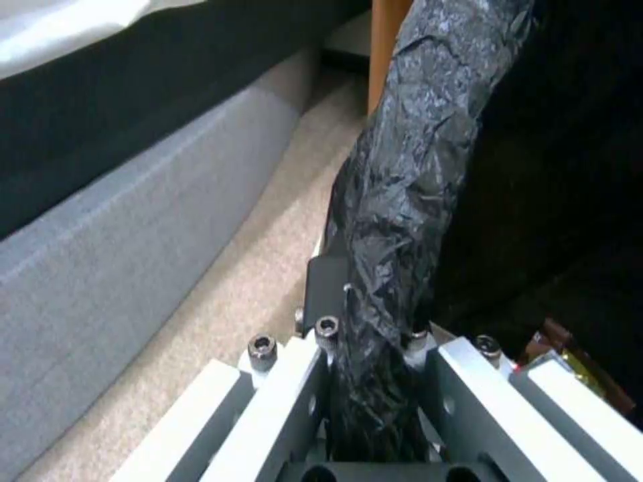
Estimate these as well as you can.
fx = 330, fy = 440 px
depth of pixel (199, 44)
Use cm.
around 43.0 centimeters

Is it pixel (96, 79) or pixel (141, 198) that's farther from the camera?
pixel (141, 198)

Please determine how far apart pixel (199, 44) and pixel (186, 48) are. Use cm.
around 2.2 centimeters

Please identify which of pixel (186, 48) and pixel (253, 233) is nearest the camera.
pixel (186, 48)

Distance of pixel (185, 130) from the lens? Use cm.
around 46.9 centimeters

